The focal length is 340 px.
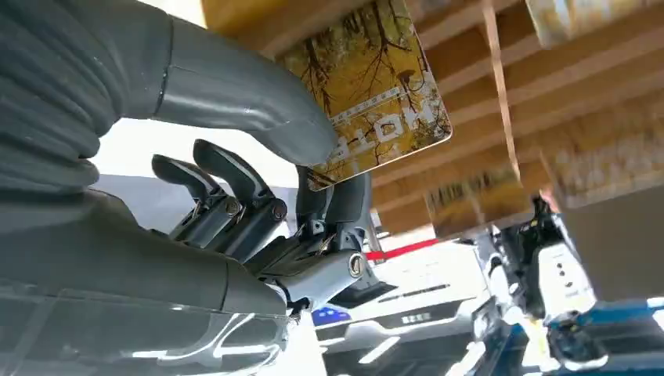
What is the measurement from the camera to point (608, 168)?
6.79 inches

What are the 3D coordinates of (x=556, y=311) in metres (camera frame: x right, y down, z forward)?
(1.160, 0.626, 1.740)

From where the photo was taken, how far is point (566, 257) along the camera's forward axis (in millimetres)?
1777

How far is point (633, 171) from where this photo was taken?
167 mm

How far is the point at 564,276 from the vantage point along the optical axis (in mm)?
1759

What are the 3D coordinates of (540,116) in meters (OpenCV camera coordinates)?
(0.109, -0.039, 0.175)

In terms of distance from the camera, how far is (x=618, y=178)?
0.554ft

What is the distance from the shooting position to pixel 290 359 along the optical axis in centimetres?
344.2

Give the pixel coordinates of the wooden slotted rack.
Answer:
[548, 95]

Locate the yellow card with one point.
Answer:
(368, 103)

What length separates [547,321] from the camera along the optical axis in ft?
5.902

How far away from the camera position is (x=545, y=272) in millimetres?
1787
